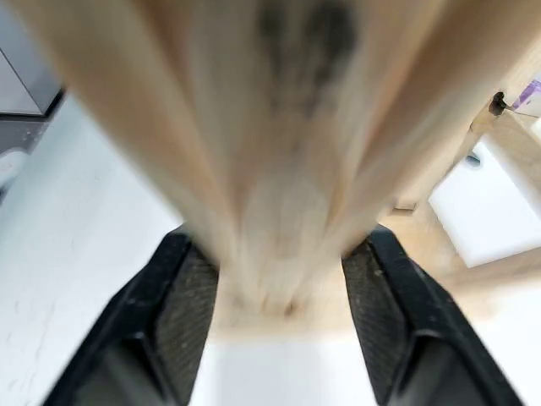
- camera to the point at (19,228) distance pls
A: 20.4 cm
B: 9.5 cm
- A: 20.4 cm
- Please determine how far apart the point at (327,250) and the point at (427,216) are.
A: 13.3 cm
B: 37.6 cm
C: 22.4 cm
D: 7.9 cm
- C: 22.4 cm
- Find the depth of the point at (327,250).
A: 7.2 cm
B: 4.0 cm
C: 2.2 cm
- A: 7.2 cm
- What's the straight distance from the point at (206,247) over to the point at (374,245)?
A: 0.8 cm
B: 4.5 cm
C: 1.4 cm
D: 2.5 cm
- B: 4.5 cm
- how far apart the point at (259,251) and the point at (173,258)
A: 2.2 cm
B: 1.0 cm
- A: 2.2 cm
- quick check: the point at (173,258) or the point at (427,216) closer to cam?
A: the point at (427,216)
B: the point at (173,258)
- B: the point at (173,258)
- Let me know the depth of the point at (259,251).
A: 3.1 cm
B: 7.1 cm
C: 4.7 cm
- B: 7.1 cm
